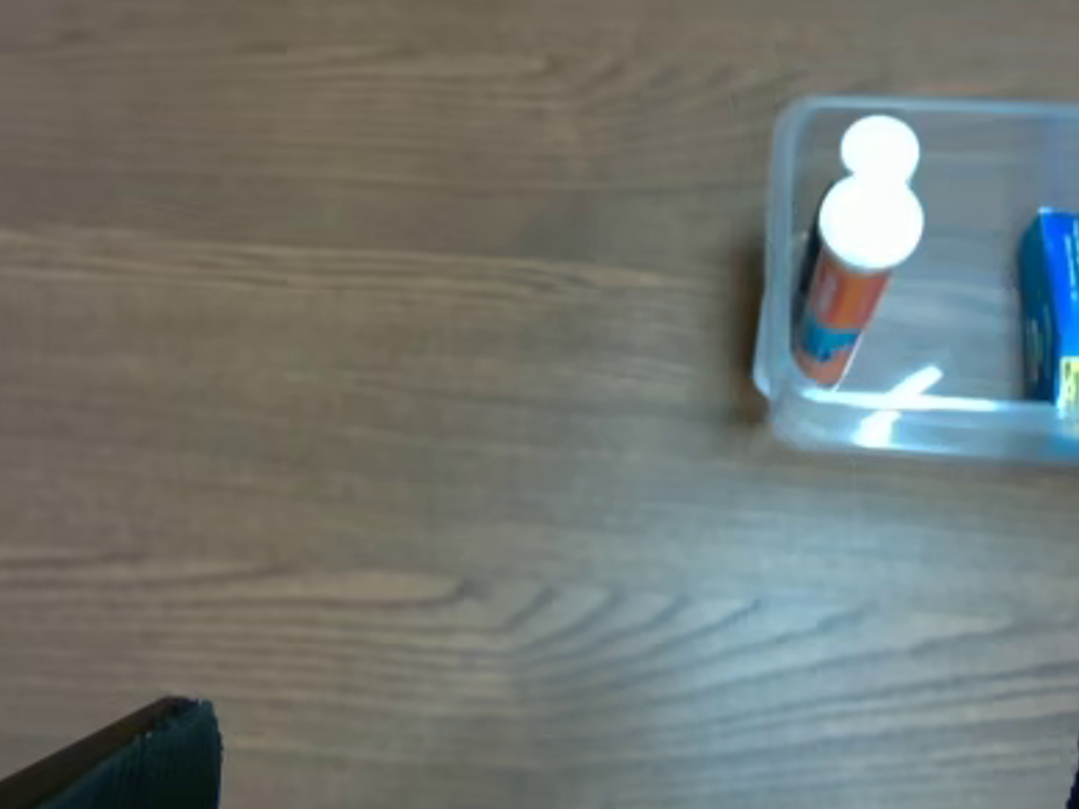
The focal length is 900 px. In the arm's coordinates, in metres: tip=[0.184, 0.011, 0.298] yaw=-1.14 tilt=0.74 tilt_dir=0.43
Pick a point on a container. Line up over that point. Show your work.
Container: pixel (1022, 158)
Spot straight below the gripper: (635, 713)
Gap right in the image ~ 0.162 m
Gap up in the image ~ 0.231 m
Image right, in the arm's axes = (cos(yaw), sin(yaw)) = (cos(-1.14), sin(-1.14)) = (0.418, -0.909)
Image up, in the arm's axes = (-sin(yaw), cos(yaw)) = (0.909, 0.418)
Move = gap right * image right + gap up * image up = 0.162 * (0.418, -0.909) + 0.231 * (0.909, 0.418) = (0.278, -0.051) m
New position = tip + move = (0.184, 0.011) + (0.278, -0.051) = (0.462, -0.040) m
Length of the move = sqrt(0.278**2 + (-0.051)**2) = 0.283 m
Lined up already (within 0.02 m)? 0.283 >= 0.02, so no
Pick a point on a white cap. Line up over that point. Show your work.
White cap: pixel (881, 153)
Spot straight below the gripper: (635, 713)
Gap right in the image ~ 0.088 m
Gap up in the image ~ 0.201 m
Image right, in the arm's axes = (cos(yaw), sin(yaw)) = (cos(-1.14), sin(-1.14)) = (0.418, -0.909)
Image up, in the arm's axes = (-sin(yaw), cos(yaw)) = (0.909, 0.418)
Move = gap right * image right + gap up * image up = 0.088 * (0.418, -0.909) + 0.201 * (0.909, 0.418) = (0.219, 0.004) m
New position = tip + move = (0.184, 0.011) + (0.219, 0.004) = (0.403, 0.015) m
Length of the move = sqrt(0.219**2 + 0.004**2) = 0.219 m
Lined up already (within 0.02 m)? 0.219 >= 0.02, so no
